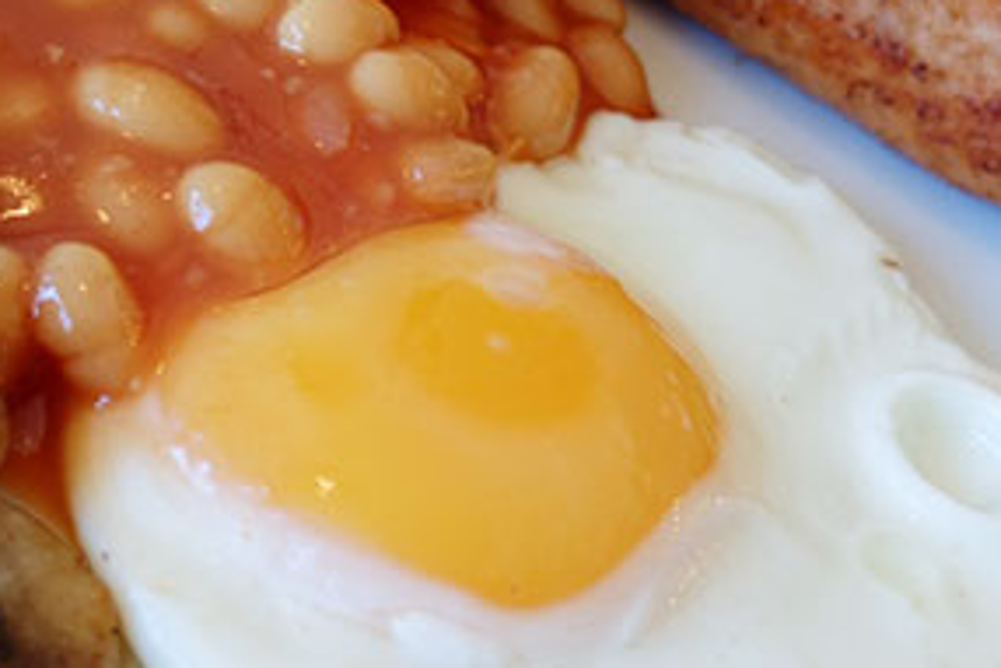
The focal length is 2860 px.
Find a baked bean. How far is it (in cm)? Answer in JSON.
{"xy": [148, 106], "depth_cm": 24.0}
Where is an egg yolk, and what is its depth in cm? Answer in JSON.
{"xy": [453, 407], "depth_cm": 22.6}
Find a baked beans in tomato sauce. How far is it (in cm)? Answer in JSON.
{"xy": [78, 47], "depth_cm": 24.6}
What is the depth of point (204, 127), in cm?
24.1
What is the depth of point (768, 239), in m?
0.255
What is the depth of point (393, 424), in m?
0.224
